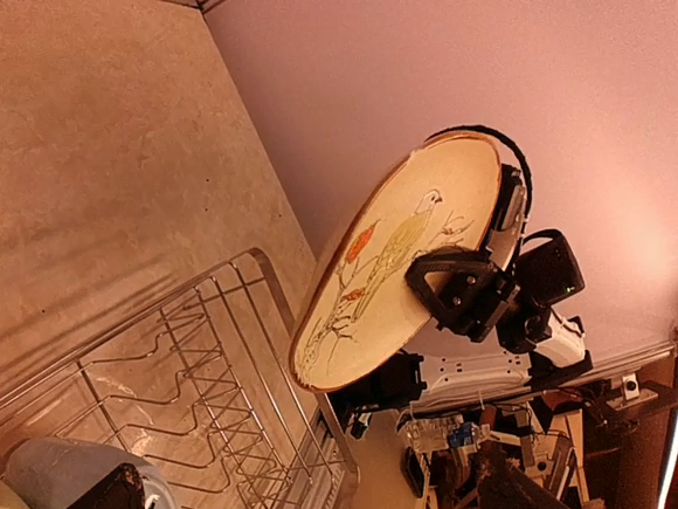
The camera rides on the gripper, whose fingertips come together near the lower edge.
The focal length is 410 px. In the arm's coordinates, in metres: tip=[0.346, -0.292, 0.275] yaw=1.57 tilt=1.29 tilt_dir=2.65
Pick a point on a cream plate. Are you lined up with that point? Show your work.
Cream plate: at (435, 201)
Where the gripper would land if lowered vertically: (10, 467)
Offset right in the image ≈ 0.113 m
Offset up in the image ≈ 0.168 m
Image right, in the arm's axes = (cos(yaw), sin(yaw)) = (cos(1.57), sin(1.57)) = (0.001, 1.000)
Image up, in the arm's axes = (-sin(yaw), cos(yaw)) = (-1.000, 0.001)
Move = offset right · image right + offset up · image up = 0.113 · (0.001, 1.000) + 0.168 · (-1.000, 0.001) = (-0.168, 0.113) m
Goal = tip + move = (0.346, -0.292) + (-0.168, 0.113) = (0.178, -0.179) m
Distance to move = √((-0.168)² + 0.113²) = 0.202 m
Lined up (within 0.02 m)? 0.202 ≥ 0.02, so no
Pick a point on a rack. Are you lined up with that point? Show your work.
Rack: at (185, 386)
Where the gripper would land if lowered vertically: (10, 467)
Offset right in the image ≈ 0.190 m
Offset up in the image ≈ 0.120 m
Image right, in the arm's axes = (cos(yaw), sin(yaw)) = (cos(1.57), sin(1.57)) = (0.001, 1.000)
Image up, in the arm's axes = (-sin(yaw), cos(yaw)) = (-1.000, 0.001)
Move = offset right · image right + offset up · image up = 0.190 · (0.001, 1.000) + 0.120 · (-1.000, 0.001) = (-0.120, 0.190) m
Goal = tip + move = (0.346, -0.292) + (-0.120, 0.190) = (0.226, -0.102) m
Distance to move = √((-0.120)² + 0.190²) = 0.225 m
Lined up (within 0.02 m)? 0.225 ≥ 0.02, so no
